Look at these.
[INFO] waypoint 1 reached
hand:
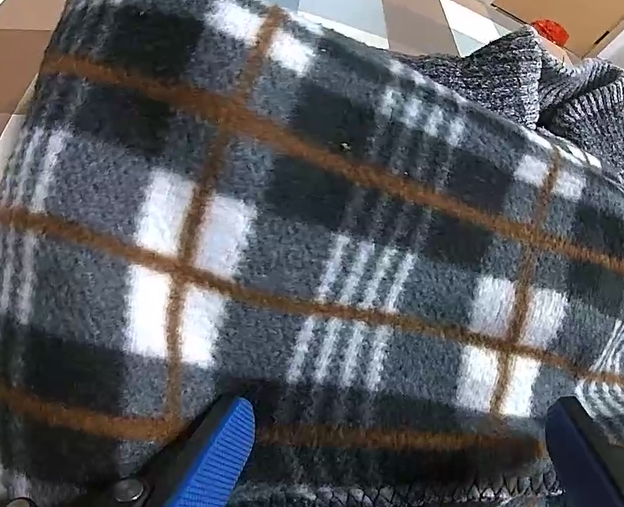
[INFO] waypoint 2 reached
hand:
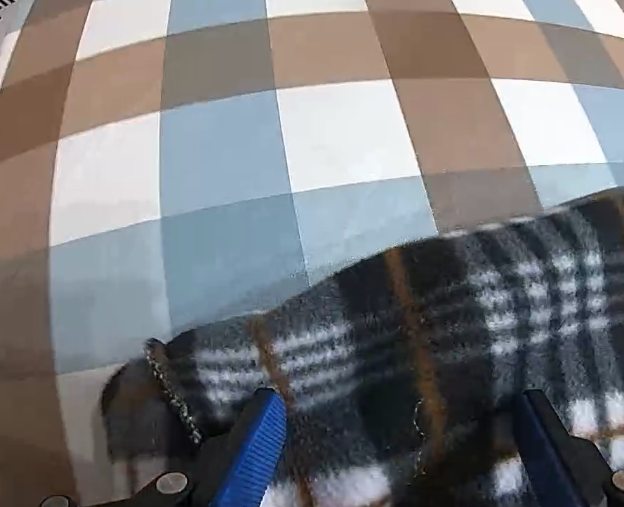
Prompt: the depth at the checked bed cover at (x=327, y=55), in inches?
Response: 7.5 inches.

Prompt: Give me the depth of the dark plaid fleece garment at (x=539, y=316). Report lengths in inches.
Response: 4.5 inches.

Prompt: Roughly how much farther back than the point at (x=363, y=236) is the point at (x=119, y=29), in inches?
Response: 1.4 inches.

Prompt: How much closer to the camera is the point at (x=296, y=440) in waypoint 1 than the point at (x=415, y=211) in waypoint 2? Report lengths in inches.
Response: 2.1 inches.

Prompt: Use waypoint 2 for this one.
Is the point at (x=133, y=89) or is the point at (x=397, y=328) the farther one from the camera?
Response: The point at (x=133, y=89).

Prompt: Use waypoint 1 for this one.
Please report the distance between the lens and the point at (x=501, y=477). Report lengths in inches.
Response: 4.2 inches.

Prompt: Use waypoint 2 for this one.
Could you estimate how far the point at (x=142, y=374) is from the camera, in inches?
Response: 4.8 inches.

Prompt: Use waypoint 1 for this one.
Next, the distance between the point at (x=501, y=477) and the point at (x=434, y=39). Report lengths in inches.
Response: 12.2 inches.

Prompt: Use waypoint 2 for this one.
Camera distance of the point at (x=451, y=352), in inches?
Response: 4.5 inches.

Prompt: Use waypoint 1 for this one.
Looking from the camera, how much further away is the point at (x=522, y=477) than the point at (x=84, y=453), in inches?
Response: 0.8 inches.

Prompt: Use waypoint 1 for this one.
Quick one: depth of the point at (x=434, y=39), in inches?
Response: 12.0 inches.

